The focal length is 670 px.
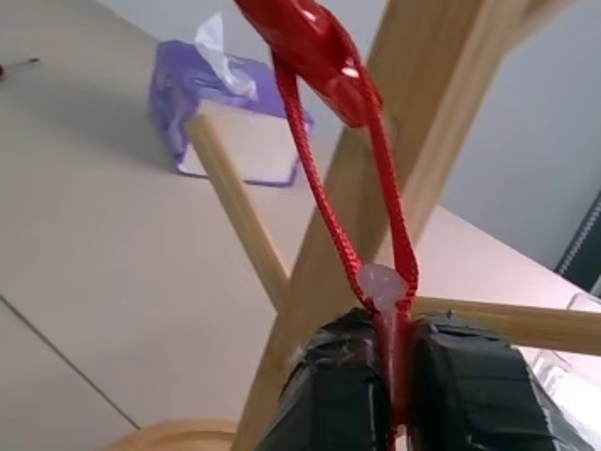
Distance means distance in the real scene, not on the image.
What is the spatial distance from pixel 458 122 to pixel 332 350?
0.242ft

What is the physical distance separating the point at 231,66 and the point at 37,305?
0.24 metres

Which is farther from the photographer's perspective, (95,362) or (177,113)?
(177,113)

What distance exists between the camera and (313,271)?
0.503ft

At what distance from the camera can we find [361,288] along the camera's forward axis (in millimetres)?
102

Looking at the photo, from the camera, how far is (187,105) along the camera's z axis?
0.50 metres

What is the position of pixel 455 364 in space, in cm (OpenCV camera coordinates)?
(1.7, 1.6, 7.4)

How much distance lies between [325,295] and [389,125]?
0.04 m

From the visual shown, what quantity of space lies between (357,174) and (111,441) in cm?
18.5

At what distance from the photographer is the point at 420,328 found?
8.6cm

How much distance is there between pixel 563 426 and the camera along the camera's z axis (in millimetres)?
66

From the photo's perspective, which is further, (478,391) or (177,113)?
(177,113)

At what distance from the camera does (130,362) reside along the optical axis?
0.31 meters

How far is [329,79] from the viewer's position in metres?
0.11

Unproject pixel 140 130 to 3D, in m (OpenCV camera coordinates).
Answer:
(-0.131, -0.077, 0.556)

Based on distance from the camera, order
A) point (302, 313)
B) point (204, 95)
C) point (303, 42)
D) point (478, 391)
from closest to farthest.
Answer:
point (478, 391) → point (303, 42) → point (302, 313) → point (204, 95)

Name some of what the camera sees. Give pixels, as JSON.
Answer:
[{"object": "thin red strap keychain", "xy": [334, 147]}]

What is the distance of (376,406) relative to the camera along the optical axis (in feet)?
0.22
